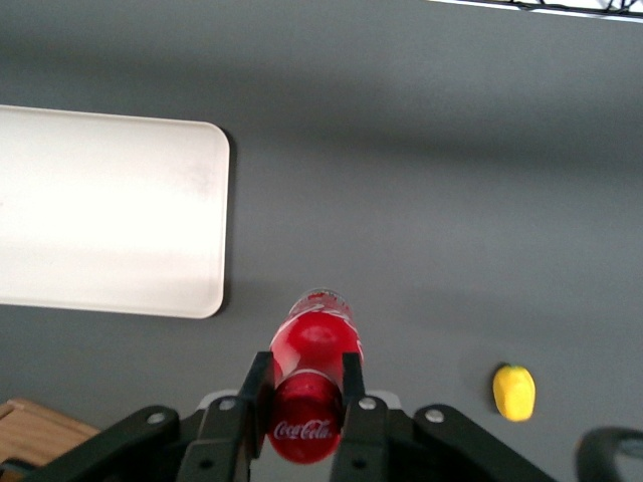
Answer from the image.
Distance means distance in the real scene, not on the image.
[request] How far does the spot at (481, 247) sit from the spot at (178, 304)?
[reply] 434 mm.
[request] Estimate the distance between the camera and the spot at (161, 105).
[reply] 505 mm.
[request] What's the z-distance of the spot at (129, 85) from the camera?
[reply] 500 mm.
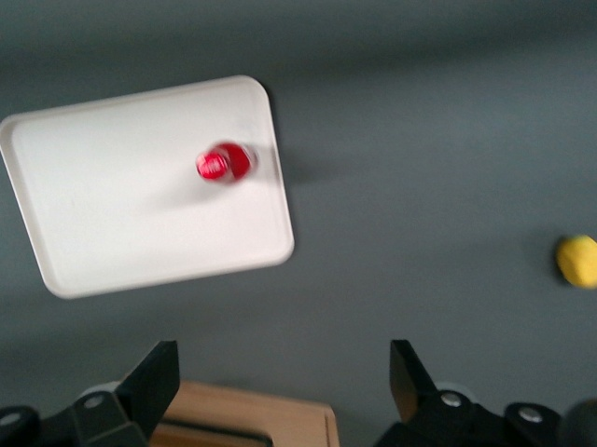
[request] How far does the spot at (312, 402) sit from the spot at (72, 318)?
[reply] 402 mm.
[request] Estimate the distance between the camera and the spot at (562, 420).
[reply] 96 mm.
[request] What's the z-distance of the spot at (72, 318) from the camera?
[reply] 549 mm.
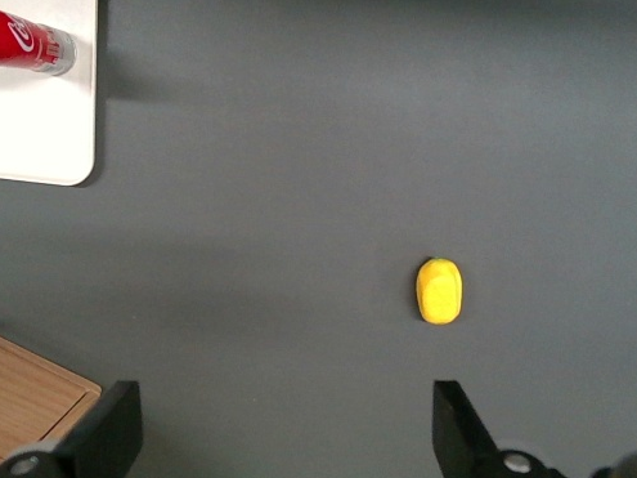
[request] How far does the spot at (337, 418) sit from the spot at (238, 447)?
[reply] 140 mm.
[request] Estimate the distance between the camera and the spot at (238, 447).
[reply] 671 mm.
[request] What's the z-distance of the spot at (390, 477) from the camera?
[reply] 677 mm.
